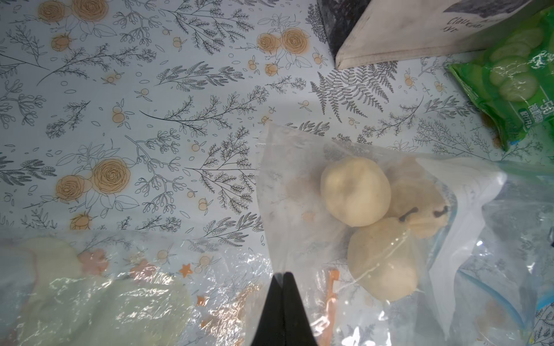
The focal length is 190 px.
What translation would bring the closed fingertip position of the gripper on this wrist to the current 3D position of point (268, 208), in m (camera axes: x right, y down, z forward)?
(-0.015, -0.005, 0.158)

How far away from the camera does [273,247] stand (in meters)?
0.248

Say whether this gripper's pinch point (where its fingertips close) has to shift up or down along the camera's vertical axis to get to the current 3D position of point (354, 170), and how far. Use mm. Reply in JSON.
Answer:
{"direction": "up", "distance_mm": 51}

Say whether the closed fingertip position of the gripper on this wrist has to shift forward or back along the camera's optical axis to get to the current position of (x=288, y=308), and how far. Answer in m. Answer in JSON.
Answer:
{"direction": "back", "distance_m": 0.024}

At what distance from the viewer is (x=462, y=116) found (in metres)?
0.325

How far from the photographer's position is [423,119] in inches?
12.27

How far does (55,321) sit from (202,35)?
13.69 inches

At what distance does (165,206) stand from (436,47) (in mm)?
451

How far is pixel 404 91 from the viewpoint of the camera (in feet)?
1.021

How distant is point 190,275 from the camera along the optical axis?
0.745 ft

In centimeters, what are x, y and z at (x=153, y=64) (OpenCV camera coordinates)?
(-16.2, -12.8, 24.8)

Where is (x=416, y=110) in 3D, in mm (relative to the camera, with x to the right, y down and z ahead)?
(218, -92, 311)

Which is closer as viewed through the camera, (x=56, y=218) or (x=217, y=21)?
(x=56, y=218)

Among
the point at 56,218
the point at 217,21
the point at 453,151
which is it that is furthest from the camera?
the point at 453,151

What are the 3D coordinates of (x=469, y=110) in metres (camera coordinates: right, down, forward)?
(0.321, -0.098, 0.330)

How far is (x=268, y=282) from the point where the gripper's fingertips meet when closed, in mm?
166

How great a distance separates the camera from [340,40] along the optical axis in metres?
0.277

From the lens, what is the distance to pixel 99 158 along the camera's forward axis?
0.225 m

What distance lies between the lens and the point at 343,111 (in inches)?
11.34

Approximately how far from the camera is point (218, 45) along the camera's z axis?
266 millimetres

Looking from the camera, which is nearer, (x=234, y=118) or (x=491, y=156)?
(x=234, y=118)

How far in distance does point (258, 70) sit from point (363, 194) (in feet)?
0.675

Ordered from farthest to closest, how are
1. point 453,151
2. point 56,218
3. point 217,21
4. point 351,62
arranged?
1. point 453,151
2. point 351,62
3. point 217,21
4. point 56,218

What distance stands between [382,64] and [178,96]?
1.005 feet

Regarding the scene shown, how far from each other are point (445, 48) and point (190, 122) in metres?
0.412

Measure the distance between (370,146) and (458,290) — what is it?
0.771 feet

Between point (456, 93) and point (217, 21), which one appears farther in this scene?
point (456, 93)
